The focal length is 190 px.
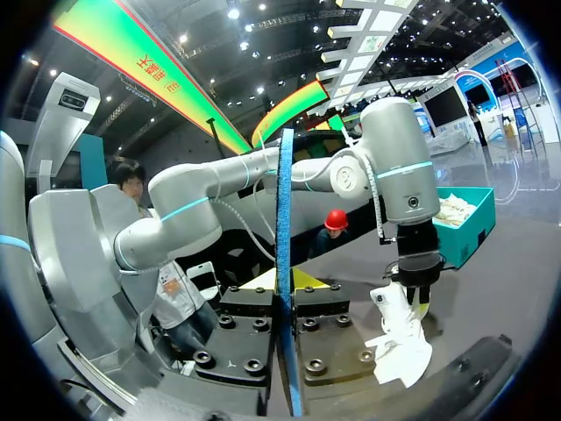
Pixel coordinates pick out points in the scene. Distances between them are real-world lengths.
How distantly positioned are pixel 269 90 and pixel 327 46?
288.8 centimetres

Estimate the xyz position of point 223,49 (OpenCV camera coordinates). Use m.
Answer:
(-1.687, -4.418, 3.809)

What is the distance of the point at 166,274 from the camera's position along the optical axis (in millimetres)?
833

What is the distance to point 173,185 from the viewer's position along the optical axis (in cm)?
32.9

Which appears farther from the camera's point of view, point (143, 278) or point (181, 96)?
point (181, 96)

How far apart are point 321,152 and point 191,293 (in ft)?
8.076

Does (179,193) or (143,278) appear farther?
(143,278)

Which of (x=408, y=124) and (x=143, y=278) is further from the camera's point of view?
(x=143, y=278)

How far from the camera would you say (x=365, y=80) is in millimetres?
6581

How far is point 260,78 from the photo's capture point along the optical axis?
223.25 inches

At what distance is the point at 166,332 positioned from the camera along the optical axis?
2.337 ft

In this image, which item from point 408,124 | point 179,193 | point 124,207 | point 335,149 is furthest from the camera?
point 335,149

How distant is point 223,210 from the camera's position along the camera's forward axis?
2594mm

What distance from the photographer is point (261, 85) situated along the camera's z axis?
604.8 centimetres

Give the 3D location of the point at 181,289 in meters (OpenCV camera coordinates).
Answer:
(-0.580, 0.504, 0.873)

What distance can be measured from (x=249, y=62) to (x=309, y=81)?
2.698m

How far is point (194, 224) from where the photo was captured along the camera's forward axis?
33.9 cm

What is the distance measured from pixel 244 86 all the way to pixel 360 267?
7058 mm

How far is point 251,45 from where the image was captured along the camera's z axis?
4.019 m

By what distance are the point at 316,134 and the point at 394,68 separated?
7739 mm

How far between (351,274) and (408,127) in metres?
0.614

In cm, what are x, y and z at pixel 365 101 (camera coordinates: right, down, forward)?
(385.3, -466.5, 701.8)

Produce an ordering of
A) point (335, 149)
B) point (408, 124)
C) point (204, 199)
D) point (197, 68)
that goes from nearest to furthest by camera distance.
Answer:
point (408, 124), point (204, 199), point (335, 149), point (197, 68)
